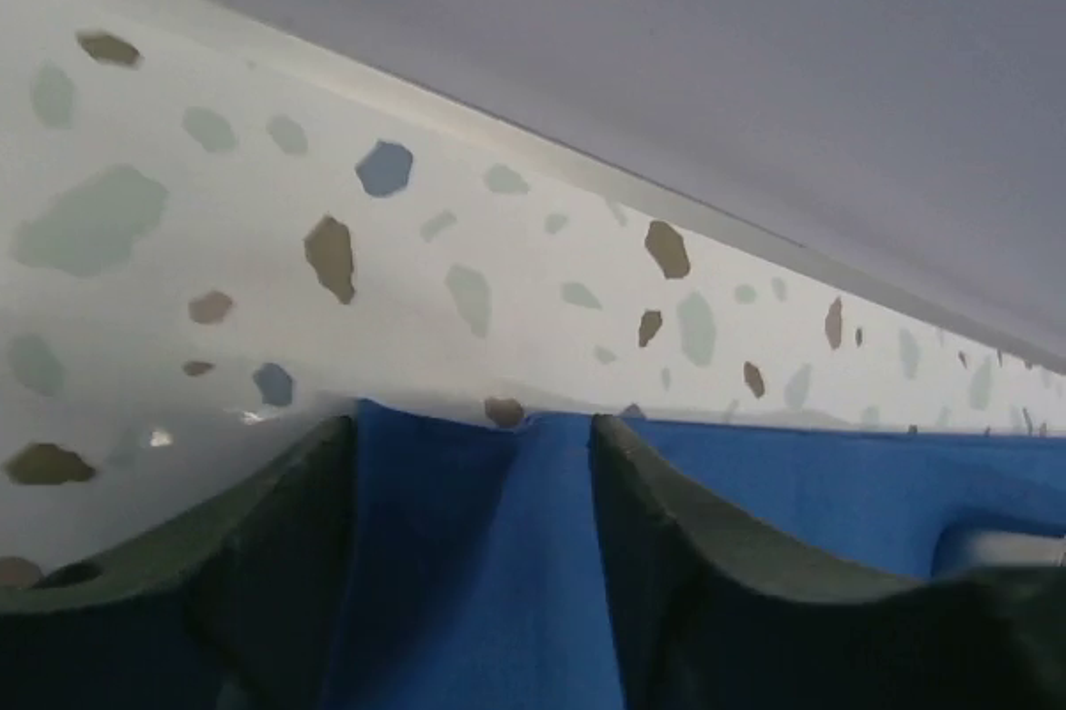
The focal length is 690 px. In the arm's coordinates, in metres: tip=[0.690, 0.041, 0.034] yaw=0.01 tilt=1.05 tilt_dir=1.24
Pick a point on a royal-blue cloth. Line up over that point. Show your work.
Royal-blue cloth: at (473, 615)
Going straight down, the gripper lands at: (440, 421)
Error right in the image ≈ 0.008 m
Error up in the image ≈ -0.044 m
Image right, in the arm's axes = (cos(yaw), sin(yaw)) = (cos(0.01), sin(0.01)) = (1.000, 0.010)
Image up, in the arm's axes = (-sin(yaw), cos(yaw)) = (-0.010, 1.000)
Move = error right × image right + error up × image up = 0.008 × (1.000, 0.010) + (-0.044) × (-0.010, 1.000) = (0.008, -0.044) m
Target = tip + move = (0.690, 0.041) + (0.008, -0.044) = (0.698, -0.003) m
Distance to move = √(0.008² + (-0.044)²) = 0.045 m
Already lined up (within 0.02 m)? 0.045 ≥ 0.02, so no
